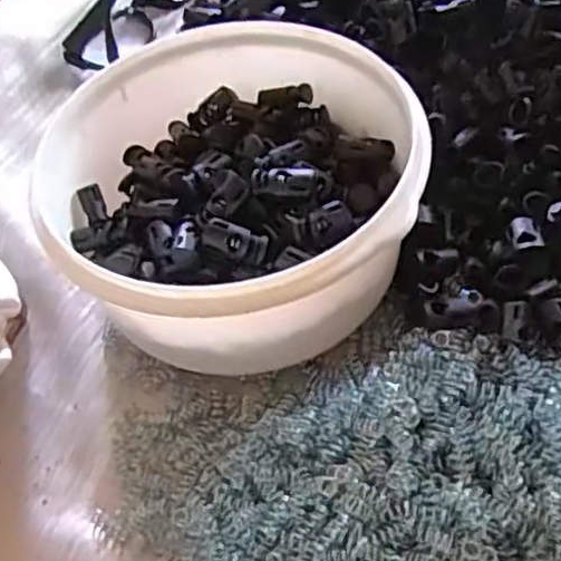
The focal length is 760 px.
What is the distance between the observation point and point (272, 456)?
0.993 ft

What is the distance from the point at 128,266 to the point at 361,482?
0.127m

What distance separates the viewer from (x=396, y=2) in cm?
37.5

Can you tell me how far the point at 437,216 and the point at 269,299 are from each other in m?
0.108

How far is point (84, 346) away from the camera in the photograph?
35.2 cm

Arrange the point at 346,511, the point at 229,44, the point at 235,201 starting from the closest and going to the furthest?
the point at 346,511 → the point at 235,201 → the point at 229,44

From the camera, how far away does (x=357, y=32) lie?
15.70 inches

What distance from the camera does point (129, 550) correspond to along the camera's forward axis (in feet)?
0.987

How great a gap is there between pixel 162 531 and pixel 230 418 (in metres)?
0.054

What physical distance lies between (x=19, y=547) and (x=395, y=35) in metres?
0.288

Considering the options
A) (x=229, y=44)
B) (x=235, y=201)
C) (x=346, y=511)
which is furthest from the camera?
(x=229, y=44)

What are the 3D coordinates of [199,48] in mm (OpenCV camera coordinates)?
(-39, -111, 363)

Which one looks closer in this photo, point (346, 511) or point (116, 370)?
point (346, 511)

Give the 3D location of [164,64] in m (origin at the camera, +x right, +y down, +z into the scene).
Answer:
(-0.056, -0.104, 0.363)

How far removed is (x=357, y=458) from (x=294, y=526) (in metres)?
0.035

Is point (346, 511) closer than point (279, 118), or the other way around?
point (346, 511)

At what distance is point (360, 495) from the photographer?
0.938ft

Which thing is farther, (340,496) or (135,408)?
(135,408)

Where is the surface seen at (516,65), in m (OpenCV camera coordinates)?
(0.107, -0.098, 0.345)

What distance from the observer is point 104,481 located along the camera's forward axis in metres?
0.319

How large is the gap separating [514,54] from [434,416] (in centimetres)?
17.2

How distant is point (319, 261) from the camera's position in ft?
0.883

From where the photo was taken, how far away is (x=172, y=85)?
0.372 metres
